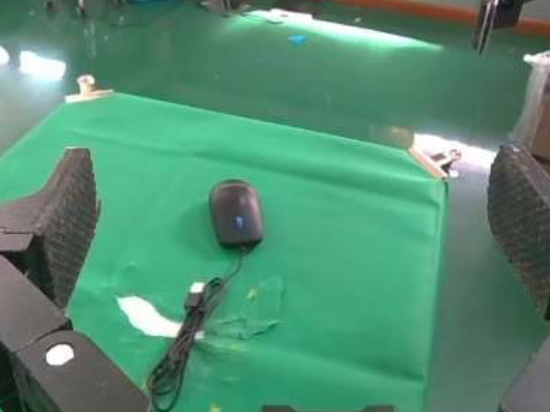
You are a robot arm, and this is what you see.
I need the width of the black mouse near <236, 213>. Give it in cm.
about 6.1 centimetres

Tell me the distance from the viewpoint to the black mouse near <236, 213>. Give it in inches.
about 29.7 inches

